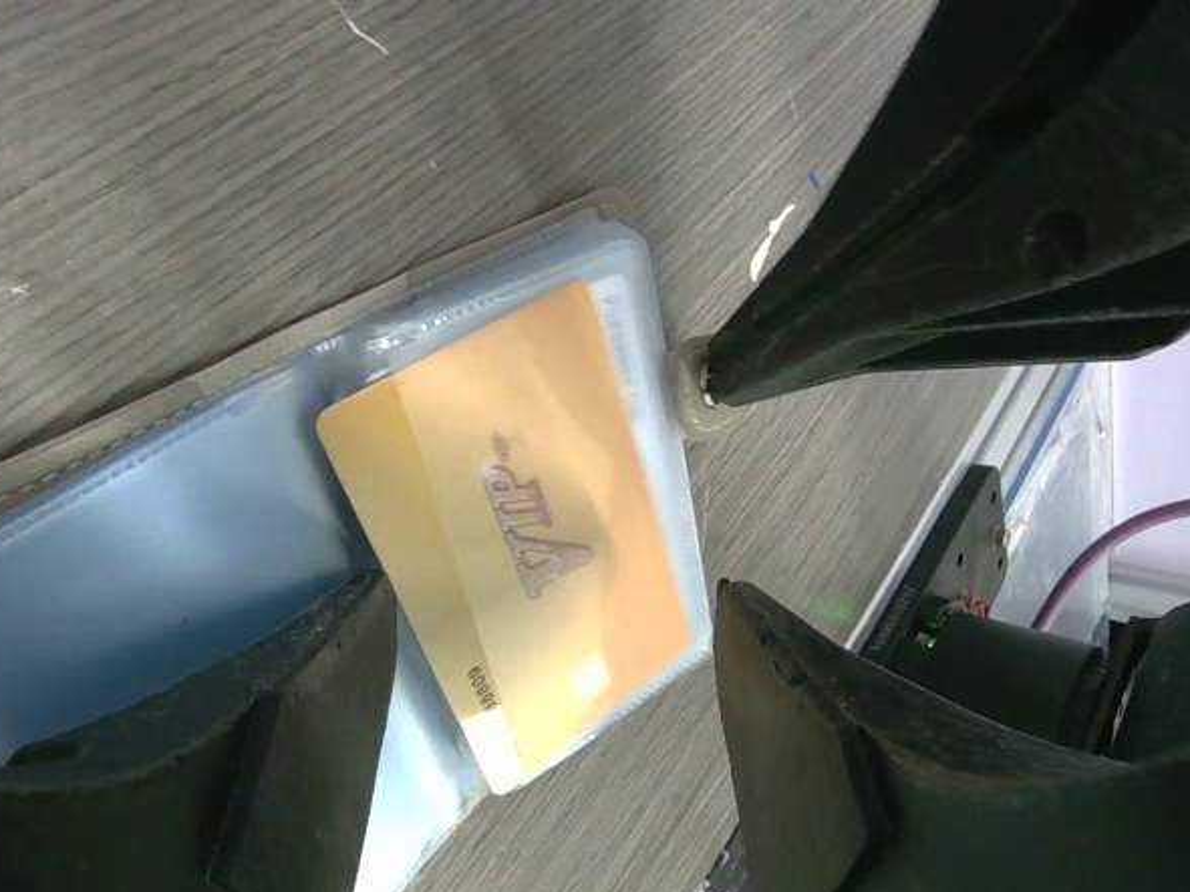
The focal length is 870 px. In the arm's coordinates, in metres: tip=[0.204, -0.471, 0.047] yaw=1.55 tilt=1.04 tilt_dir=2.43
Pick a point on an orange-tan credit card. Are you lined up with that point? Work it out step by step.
Orange-tan credit card: at (480, 448)
Where the gripper would land if it went straight down: (513, 583)
Gap right in the image: about -0.009 m
Gap up in the image: about 0.025 m
Image right, in the arm's axes = (cos(yaw), sin(yaw)) = (cos(1.55), sin(1.55)) = (0.021, 1.000)
Image up, in the arm's axes = (-sin(yaw), cos(yaw)) = (-1.000, 0.021)
Move = gap right * image right + gap up * image up = -0.009 * (0.021, 1.000) + 0.025 * (-1.000, 0.021) = (-0.025, -0.008) m
New position = tip + move = (0.204, -0.471) + (-0.025, -0.008) = (0.179, -0.479) m
Distance to move = sqrt((-0.025)^2 + (-0.008)^2) = 0.026 m
Lined up (within 0.02 m)? 0.026 >= 0.02, so no
